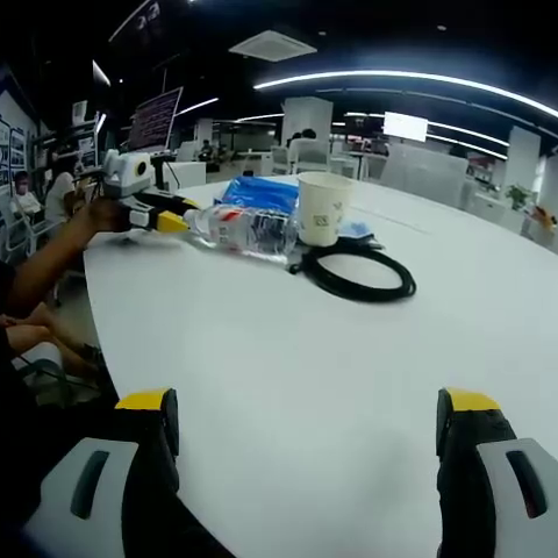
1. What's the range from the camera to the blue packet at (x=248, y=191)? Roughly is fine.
Estimated at 38 cm.
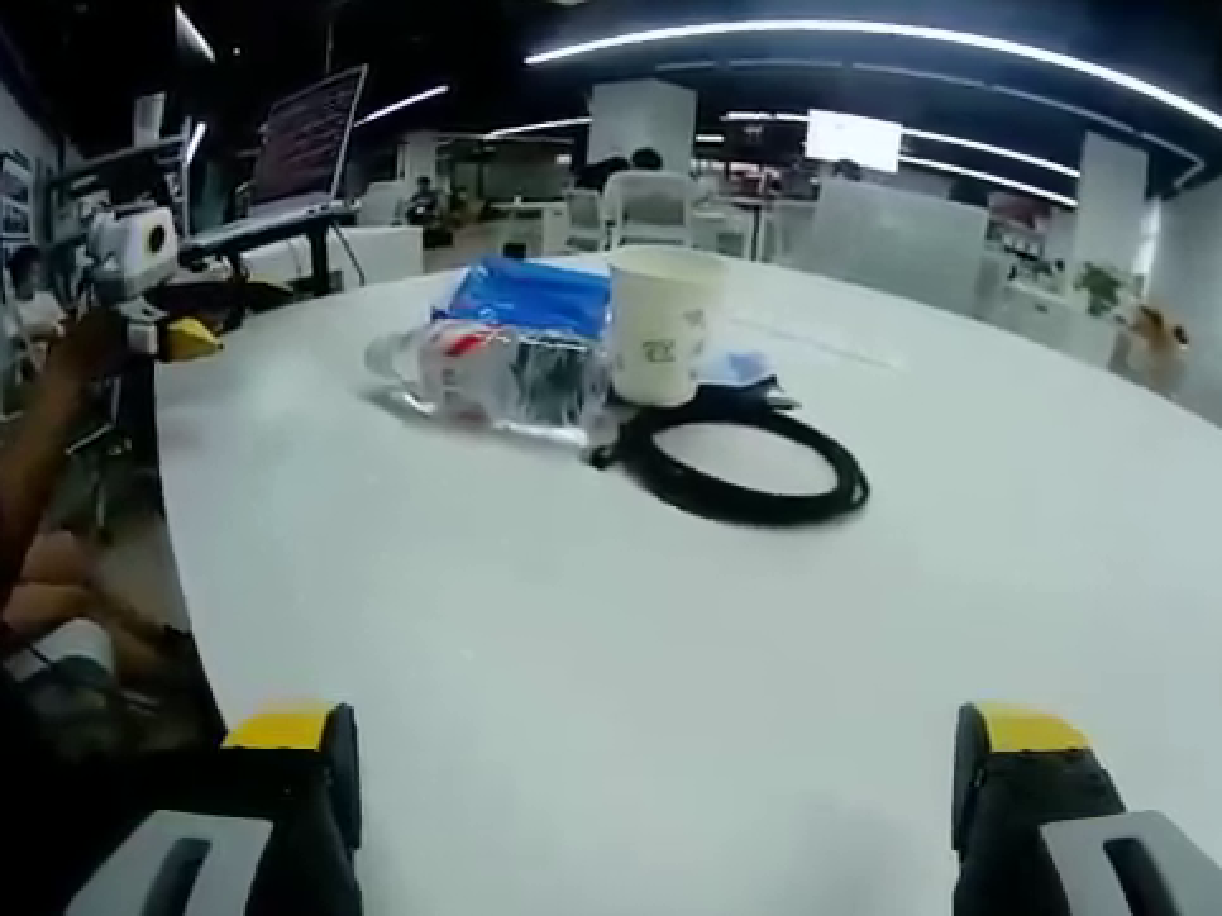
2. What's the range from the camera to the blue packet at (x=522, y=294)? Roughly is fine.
Estimated at 38 cm.
